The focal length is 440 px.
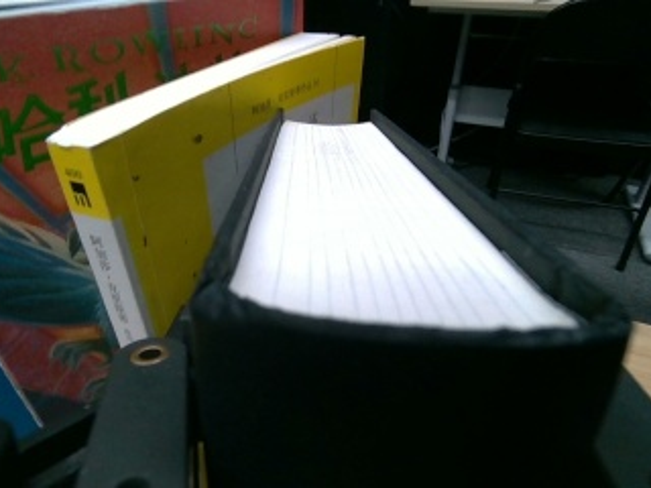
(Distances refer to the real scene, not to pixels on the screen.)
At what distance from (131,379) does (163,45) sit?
5.99 inches

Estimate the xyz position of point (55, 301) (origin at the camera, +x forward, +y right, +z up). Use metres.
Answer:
(0.180, -0.114, -0.024)

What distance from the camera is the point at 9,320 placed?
168mm

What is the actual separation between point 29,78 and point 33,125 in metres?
0.016

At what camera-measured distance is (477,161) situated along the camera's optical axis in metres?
2.008

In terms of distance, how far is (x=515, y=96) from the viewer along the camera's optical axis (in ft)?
4.449

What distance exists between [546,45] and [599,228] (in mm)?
754

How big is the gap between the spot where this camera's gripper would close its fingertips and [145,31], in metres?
0.128

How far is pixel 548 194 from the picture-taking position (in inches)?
70.98

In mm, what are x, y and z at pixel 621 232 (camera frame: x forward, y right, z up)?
(1623, 1049, 40)

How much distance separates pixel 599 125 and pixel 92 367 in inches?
60.65

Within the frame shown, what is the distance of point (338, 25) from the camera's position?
1.533 meters

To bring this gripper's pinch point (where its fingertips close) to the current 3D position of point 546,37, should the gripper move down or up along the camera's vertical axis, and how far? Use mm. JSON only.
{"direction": "up", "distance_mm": 549}

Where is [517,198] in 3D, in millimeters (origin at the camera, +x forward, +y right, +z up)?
(1806, 764, 183)

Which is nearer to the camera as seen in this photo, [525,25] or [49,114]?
[49,114]

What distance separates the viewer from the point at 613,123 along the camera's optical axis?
1.370m

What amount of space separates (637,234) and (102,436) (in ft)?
5.545

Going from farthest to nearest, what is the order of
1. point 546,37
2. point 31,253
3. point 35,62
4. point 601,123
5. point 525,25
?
point 525,25, point 601,123, point 546,37, point 31,253, point 35,62

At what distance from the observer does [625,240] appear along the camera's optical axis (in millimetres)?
1579

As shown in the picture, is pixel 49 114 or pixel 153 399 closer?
pixel 153 399

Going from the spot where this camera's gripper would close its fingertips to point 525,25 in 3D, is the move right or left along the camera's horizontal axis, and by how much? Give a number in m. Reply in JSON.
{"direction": "right", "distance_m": 0.690}

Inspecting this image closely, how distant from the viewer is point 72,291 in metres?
0.184

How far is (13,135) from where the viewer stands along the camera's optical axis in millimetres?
146

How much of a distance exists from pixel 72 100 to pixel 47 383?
0.410 ft

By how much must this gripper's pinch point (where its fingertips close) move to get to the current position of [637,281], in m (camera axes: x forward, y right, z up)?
(1.297, 0.957, -0.109)

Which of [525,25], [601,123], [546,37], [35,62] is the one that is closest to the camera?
[35,62]
